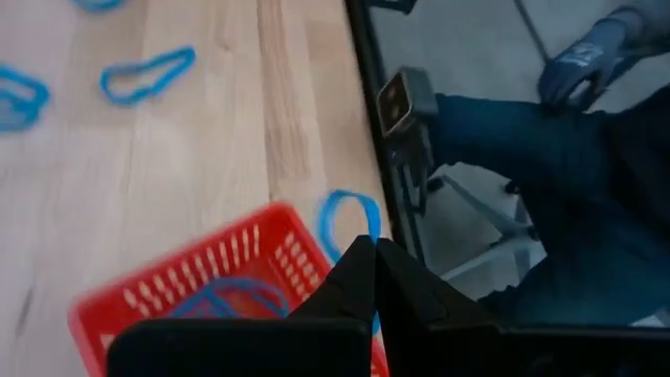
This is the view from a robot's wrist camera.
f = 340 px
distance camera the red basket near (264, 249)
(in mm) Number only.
235
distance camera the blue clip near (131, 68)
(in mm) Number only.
266
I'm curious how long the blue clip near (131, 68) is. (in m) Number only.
0.06
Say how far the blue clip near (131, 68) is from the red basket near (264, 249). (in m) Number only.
0.18
